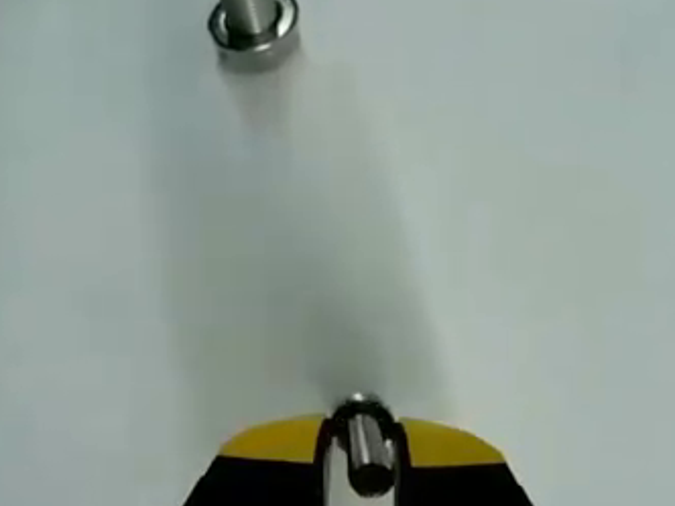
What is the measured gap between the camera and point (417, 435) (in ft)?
0.35

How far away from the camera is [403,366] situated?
0.14m

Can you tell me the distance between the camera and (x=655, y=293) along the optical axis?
0.14 metres

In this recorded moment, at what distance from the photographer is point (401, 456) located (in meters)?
0.10

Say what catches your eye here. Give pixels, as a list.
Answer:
- small bolt [364, 435]

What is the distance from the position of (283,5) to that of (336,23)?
0.03 metres

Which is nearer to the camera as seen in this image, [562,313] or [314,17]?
[562,313]

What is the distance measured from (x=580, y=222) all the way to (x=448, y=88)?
0.07m

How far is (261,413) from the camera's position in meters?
0.14

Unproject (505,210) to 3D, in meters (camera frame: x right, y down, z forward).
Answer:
(0.060, -0.015, 0.147)

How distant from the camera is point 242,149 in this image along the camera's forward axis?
15.2 cm

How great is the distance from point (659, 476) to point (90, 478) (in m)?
0.23

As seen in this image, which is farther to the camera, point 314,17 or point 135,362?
point 314,17

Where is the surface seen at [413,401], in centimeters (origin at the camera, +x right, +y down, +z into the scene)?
(2.5, 4.9, 13.5)

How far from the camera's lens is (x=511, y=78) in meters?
0.16

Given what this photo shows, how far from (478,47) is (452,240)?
0.280ft

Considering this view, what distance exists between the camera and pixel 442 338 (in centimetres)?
13.9
